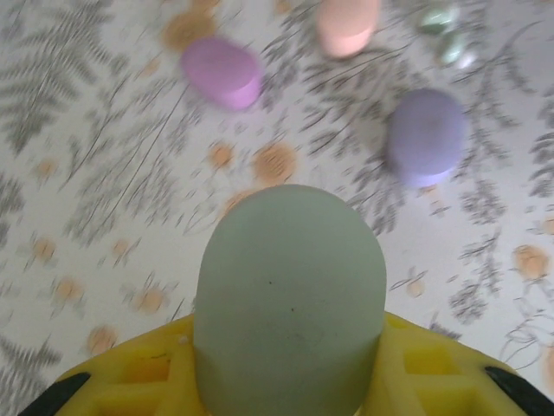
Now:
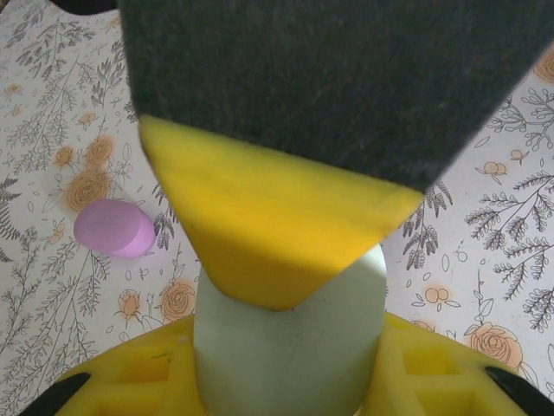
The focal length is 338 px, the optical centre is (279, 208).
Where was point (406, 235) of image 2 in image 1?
[539, 163]
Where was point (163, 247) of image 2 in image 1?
[266, 108]
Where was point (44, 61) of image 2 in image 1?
out of view
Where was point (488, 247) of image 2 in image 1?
out of view
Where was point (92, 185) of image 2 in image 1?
[194, 30]
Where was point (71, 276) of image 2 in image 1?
[161, 111]
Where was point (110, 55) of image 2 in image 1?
out of view
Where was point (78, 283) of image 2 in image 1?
[167, 121]
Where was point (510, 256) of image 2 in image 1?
out of view
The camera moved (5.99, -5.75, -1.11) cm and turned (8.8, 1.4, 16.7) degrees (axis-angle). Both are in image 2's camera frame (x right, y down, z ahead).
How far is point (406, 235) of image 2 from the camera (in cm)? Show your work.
In image 1: (539, 163)
Lens distortion: small
Corrected for the turn = (539, 163) rotated by (-8.8, -1.4, -16.7) degrees = (505, 146)
Disparity in x = 505 - 406 = 99 px
Pixels from centre = 505 - 279 = 226 px
Depth = (focal length * move right - pixels from centre * move ahead) / disparity = (338 * 5.99 - 226 * (-1.11)) / 99 = (2024.62 - (-250.86)) / 99 = 2275.48 / 99 = 23.0 cm
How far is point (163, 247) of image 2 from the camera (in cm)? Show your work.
In image 1: (266, 108)
Lens distortion: small
Corrected for the turn = (266, 108) rotated by (-8.8, -1.4, -16.7) degrees = (238, 170)
Disparity in y = 170 - 247 = -77 px
Pixels from centre = 170 - 208 = -38 px
Depth = (focal length * move down - pixels from centre * move ahead) / disparity = (338 * (-5.75) - (-38) * (-1.11)) / (-77) = (-1943.5 - 42.18) / (-77) = -1985.68 / (-77) = 25.8 cm
